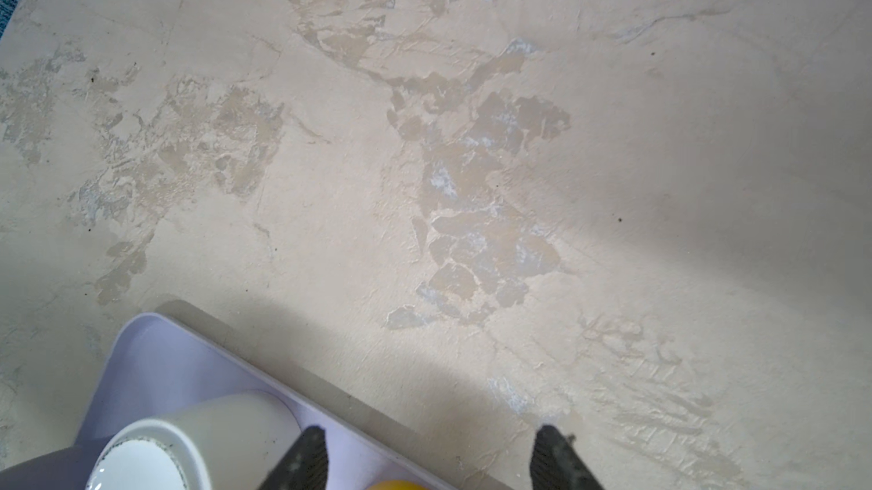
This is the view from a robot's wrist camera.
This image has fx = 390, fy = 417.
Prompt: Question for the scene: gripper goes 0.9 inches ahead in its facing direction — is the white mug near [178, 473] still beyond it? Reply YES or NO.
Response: YES.

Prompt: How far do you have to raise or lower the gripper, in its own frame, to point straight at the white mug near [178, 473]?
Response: It's 3.6 inches down.

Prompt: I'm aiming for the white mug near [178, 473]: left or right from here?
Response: Left for the white mug near [178, 473].

